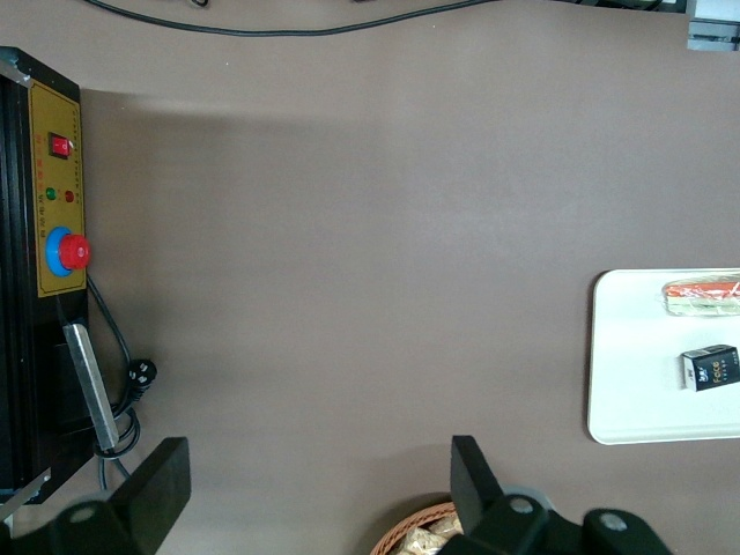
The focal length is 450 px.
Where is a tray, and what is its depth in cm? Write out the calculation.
Pixel: (641, 404)
Edges: (664, 269), (664, 441)
Span in the image = 441 − 269 = 172 px
True span ≈ 26.1 cm
Depth = focal length × true span / span in the image = 450 × 26.1 / 172 = 68.3 cm
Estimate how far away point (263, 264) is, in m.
0.582
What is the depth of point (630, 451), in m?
0.672
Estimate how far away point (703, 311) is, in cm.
63.6
